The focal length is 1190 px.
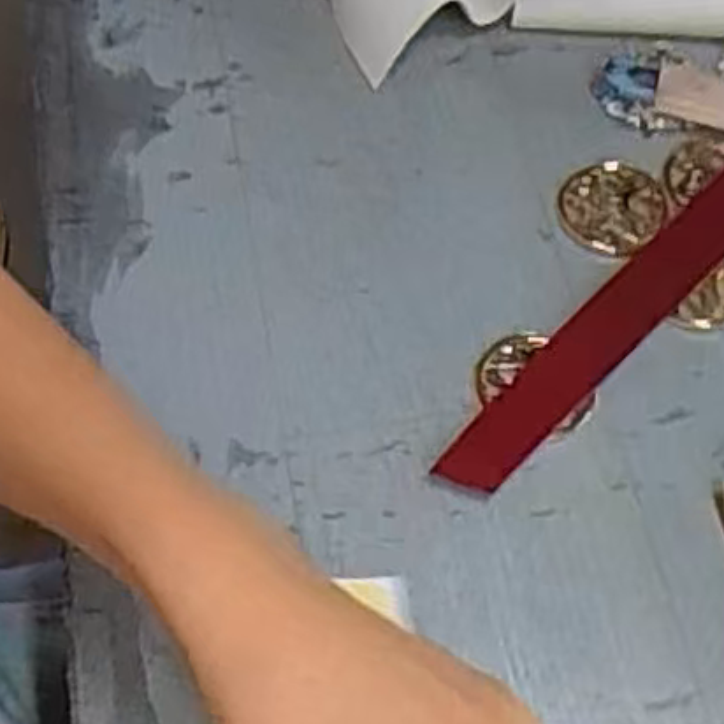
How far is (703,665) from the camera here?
41.4cm

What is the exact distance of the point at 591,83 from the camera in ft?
1.778

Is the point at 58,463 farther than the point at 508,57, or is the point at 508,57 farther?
the point at 508,57

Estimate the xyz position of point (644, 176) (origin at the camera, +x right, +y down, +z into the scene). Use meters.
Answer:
(0.119, -0.078, 0.519)

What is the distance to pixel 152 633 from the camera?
1.341 feet

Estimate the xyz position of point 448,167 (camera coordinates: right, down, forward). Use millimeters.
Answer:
(37, -84, 523)

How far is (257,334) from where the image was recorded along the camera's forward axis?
1.558 feet

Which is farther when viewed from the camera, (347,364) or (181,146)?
(181,146)

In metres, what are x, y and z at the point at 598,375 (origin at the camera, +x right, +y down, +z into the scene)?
(0.091, 0.005, 0.470)

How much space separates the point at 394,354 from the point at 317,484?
64mm

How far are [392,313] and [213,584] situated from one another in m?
0.196

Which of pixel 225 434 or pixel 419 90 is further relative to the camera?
pixel 419 90

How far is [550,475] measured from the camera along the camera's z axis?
0.446 metres

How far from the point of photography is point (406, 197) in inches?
20.28

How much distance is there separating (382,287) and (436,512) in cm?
10.1

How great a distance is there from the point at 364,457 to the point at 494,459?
48 mm

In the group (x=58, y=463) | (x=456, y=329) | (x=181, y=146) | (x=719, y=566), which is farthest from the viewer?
(x=181, y=146)

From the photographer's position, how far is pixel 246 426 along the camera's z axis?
1.479ft

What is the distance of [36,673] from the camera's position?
1.825 feet

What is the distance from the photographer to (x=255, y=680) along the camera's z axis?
0.995 feet

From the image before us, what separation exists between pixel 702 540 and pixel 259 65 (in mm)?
285

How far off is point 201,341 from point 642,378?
0.173m

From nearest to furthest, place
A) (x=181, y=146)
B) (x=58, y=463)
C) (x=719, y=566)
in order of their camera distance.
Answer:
1. (x=58, y=463)
2. (x=719, y=566)
3. (x=181, y=146)
